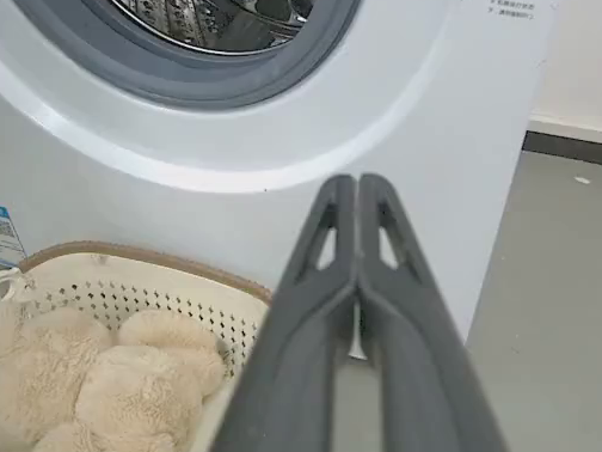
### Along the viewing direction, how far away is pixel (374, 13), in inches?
16.2 in.

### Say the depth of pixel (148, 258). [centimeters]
That's 61.5 cm.

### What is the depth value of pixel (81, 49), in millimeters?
Its depth is about 524 mm.

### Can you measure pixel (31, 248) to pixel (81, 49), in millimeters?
approx 294 mm

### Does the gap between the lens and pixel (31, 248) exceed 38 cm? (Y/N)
Y.

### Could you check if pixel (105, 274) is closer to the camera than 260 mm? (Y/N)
N.

